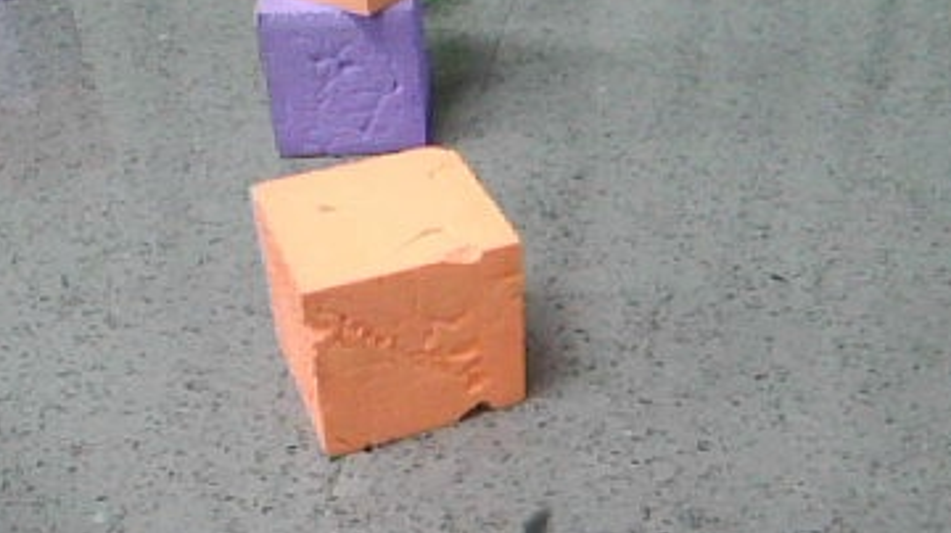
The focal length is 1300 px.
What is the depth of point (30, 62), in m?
0.58
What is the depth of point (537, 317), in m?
0.42
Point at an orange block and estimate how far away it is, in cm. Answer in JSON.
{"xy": [392, 257], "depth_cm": 34.9}
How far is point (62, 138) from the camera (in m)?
0.53
